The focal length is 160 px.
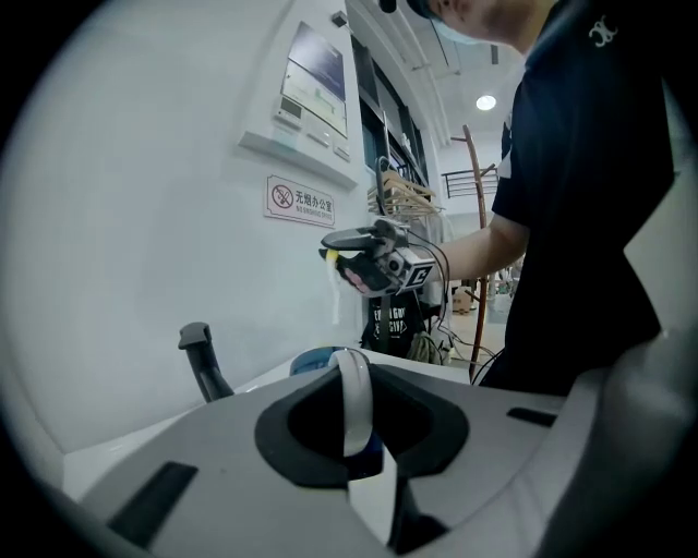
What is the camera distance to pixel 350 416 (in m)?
0.08

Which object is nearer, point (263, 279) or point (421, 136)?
point (263, 279)

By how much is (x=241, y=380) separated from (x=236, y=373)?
24 mm

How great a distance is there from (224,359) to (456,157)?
522.6 cm

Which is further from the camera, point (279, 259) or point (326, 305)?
point (326, 305)

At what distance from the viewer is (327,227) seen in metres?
0.53

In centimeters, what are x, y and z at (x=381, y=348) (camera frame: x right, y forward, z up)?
(10.8, 56.9, -24.8)

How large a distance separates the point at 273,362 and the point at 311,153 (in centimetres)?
57.0

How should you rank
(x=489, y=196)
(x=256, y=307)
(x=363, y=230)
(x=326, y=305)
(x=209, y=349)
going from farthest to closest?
(x=489, y=196) → (x=326, y=305) → (x=256, y=307) → (x=363, y=230) → (x=209, y=349)

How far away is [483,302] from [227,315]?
0.93 metres

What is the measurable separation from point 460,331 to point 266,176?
272.4cm

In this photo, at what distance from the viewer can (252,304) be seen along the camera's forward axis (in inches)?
13.04

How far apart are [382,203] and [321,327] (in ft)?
1.75

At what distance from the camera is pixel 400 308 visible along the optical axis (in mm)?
575

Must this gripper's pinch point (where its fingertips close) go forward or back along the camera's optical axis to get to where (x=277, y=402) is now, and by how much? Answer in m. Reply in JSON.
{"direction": "back", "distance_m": 0.053}

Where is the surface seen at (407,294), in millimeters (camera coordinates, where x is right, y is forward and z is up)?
(203, 578, -53)

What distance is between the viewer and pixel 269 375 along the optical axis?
32.3 centimetres

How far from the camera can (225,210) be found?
0.901 ft

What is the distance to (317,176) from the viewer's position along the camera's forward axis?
0.48m

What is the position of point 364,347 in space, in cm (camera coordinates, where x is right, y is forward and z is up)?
(5.3, 62.5, -26.6)

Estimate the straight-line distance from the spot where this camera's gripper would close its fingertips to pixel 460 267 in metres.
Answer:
0.30

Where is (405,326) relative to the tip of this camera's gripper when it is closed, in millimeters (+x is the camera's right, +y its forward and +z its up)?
(185, 455, -113)

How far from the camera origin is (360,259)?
279 mm

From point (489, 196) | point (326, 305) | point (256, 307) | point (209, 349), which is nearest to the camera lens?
point (209, 349)

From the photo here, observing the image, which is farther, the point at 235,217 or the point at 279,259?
the point at 279,259

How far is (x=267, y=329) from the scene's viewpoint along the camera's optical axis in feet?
1.18

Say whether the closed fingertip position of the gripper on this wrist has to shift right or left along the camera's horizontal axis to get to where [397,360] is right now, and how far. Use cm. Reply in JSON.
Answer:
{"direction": "right", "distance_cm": 10.6}
